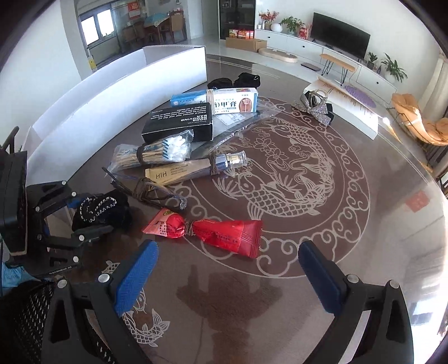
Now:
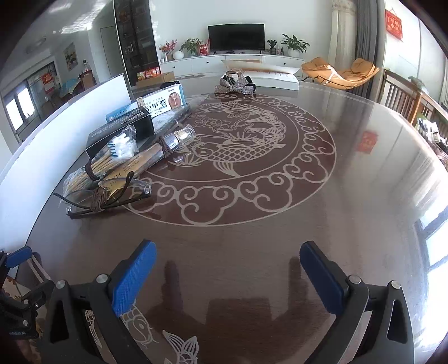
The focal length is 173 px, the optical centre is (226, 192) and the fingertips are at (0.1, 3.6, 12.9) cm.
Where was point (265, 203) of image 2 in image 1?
[264, 265]
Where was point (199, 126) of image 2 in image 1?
[257, 148]
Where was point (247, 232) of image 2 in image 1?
[236, 281]
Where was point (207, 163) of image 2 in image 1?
[242, 201]
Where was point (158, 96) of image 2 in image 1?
[229, 97]
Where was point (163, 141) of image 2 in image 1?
[214, 160]
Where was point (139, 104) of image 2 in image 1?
[208, 98]
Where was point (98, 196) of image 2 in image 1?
[142, 186]
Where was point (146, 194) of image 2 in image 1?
[180, 209]
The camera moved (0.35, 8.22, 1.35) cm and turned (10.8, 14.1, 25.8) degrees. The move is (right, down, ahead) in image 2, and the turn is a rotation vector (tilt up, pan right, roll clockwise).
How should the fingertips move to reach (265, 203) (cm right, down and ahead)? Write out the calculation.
In image 1: (264, 265)
Lens distortion: small
Without the rotation = (264, 265) rotated by (-10.8, -14.1, -25.8) degrees = (260, 285)
Disparity in y = 285 - 203 = 82 px
Pixels from centre = 285 - 192 = 93 px
Depth = (focal length * move down - pixels from centre * move ahead) / disparity = (173 * 8.22 - 93 * 1.35) / 82 = (1422.06 - 125.55) / 82 = 1296.51 / 82 = 15.8 cm
Right of the camera = (x - centre x) * depth / focal length = (265 - 226) * 15.8 / 173 = 3.6 cm
Down from the camera = (y - centre y) * depth / focal length = (203 - 192) * 15.8 / 173 = 1.0 cm
From the fingertips = (right, down, depth) - fingertips = (3.6, 1.0, 15.8) - (0.1, 3.6, 12.9) = (3.5, -2.6, 2.9) cm
Would the fingertips close on that exact spot? no
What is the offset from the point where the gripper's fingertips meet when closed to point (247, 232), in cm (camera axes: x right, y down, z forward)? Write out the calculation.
In image 1: (236, 281)
Lens distortion: too large to triangulate
Depth by eye ≈ 13.5 cm
Right of the camera = (x - centre x) * depth / focal length = (247 - 226) * 13.5 / 173 = 1.6 cm
Down from the camera = (y - centre y) * depth / focal length = (232 - 192) * 13.5 / 173 = 3.1 cm
From the fingertips = (right, down, depth) - fingertips = (1.6, 3.1, 13.5) - (0.1, 3.6, 12.9) = (1.5, -0.5, 0.6) cm
Would the fingertips close on that exact spot? maybe
